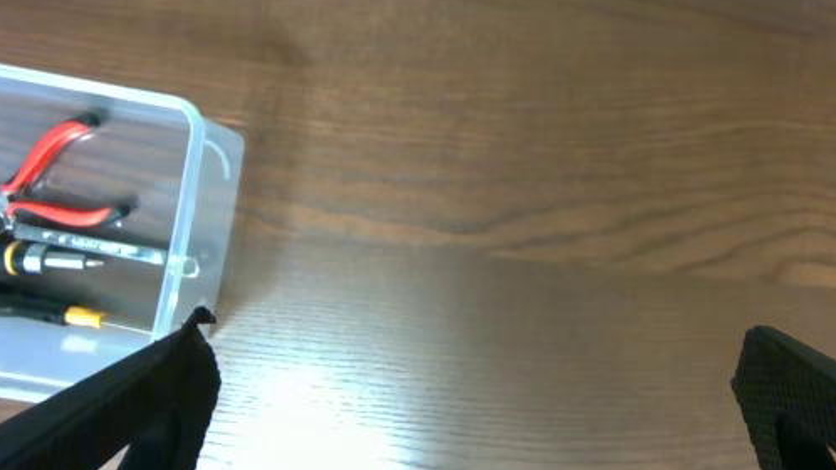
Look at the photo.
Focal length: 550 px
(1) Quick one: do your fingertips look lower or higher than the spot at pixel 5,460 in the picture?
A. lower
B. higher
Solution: B
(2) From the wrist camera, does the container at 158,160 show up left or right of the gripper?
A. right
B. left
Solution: B
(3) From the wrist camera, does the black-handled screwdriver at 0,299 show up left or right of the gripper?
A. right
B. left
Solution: B
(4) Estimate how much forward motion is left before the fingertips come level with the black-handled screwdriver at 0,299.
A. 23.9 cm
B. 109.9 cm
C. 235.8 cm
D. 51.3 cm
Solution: A
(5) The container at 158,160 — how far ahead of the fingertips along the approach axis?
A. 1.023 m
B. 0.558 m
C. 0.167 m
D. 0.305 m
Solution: D
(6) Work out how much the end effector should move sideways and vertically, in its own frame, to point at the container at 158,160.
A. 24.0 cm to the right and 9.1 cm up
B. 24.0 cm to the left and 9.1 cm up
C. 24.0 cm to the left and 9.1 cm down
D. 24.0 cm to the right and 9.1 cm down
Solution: C
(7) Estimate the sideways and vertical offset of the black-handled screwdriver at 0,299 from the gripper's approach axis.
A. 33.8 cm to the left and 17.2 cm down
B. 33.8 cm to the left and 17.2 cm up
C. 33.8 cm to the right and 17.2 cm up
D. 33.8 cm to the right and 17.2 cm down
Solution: A
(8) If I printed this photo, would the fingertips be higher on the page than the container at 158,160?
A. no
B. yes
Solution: A
